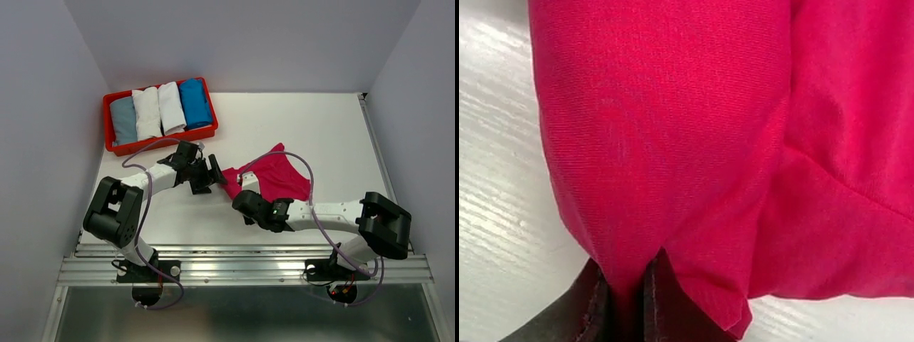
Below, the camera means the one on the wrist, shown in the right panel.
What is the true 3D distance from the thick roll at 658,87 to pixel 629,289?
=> Approx. 5.9 centimetres.
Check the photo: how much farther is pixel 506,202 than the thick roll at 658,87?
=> Approx. 2.9 centimetres.
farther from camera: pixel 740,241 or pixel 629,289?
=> Pixel 740,241.
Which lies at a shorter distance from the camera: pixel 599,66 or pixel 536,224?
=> Pixel 599,66.
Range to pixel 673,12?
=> Approx. 14.4 centimetres.
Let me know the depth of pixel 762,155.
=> Approx. 16.3 centimetres.
